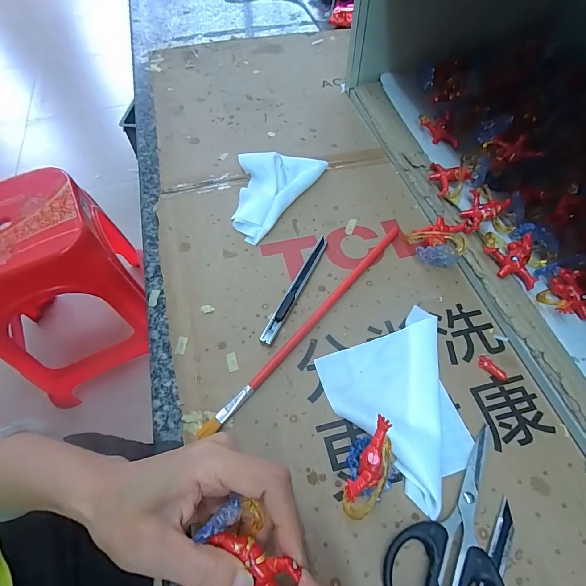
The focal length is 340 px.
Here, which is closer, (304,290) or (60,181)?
(304,290)

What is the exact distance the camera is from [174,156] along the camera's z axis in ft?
1.380

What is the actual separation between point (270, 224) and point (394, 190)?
15.2 cm

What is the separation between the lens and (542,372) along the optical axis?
0.264m

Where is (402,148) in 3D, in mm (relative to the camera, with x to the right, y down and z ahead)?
(129, -170, 404)

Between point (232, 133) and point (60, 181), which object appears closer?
point (232, 133)

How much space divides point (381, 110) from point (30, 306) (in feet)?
3.994

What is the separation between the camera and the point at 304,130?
1.465 ft

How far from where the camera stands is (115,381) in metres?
1.099

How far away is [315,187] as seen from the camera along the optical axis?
1.268 ft

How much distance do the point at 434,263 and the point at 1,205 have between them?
908 mm

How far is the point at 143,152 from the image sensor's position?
0.441 metres

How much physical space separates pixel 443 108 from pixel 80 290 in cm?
75.3

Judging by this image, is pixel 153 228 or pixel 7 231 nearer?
pixel 153 228

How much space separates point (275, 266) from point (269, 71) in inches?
14.80

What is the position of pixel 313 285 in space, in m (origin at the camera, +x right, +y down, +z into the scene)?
(0.019, -0.007, 0.319)

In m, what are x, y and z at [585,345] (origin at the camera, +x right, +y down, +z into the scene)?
(0.227, 0.041, 0.266)

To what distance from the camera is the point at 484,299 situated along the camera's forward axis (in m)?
0.301

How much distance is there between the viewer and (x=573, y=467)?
0.788 feet

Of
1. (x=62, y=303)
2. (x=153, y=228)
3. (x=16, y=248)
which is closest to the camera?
(x=153, y=228)

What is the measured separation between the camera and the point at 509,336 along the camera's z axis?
288mm

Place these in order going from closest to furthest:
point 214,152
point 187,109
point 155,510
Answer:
point 155,510 < point 214,152 < point 187,109

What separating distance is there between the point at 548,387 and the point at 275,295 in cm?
22.7
